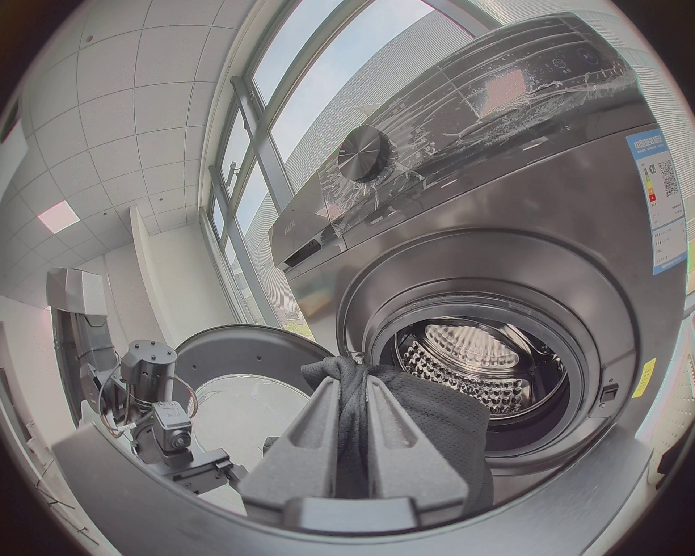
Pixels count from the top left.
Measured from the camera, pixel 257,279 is 2436 mm away.
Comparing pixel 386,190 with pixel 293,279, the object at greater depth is pixel 293,279.
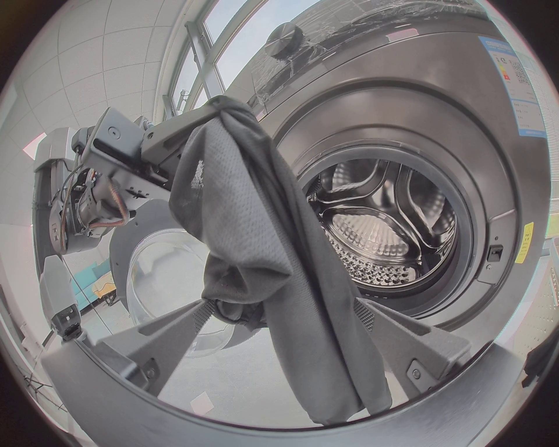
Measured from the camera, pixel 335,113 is 153 mm away.
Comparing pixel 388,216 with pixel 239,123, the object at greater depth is pixel 388,216.
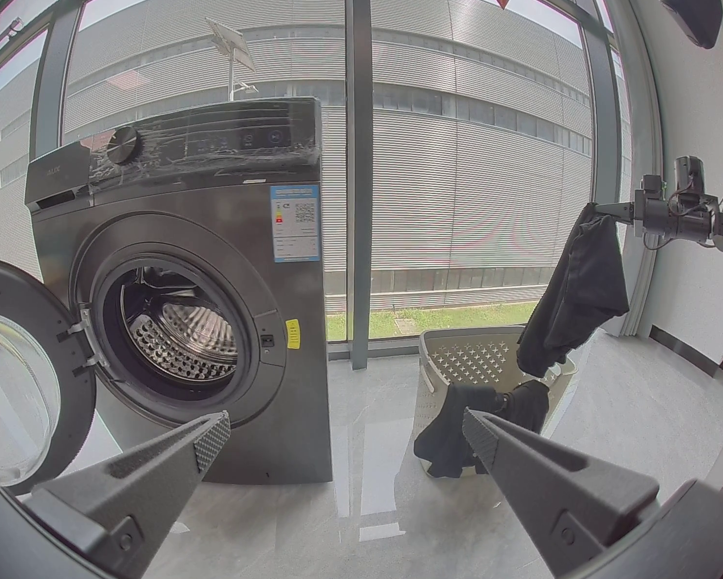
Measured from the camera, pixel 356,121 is 753 mm away.
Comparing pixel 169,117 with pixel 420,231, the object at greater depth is pixel 420,231.
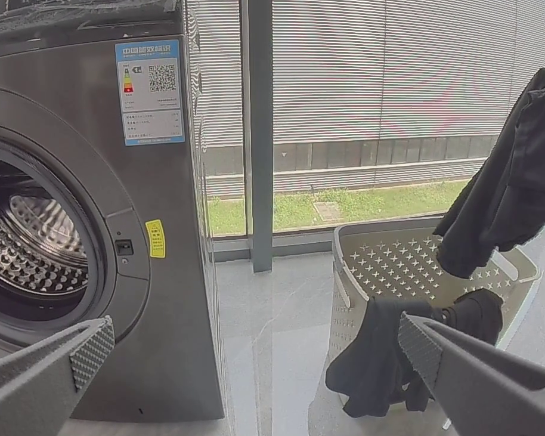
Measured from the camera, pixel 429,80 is 1013 mm away.
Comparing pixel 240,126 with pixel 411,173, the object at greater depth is pixel 411,173.
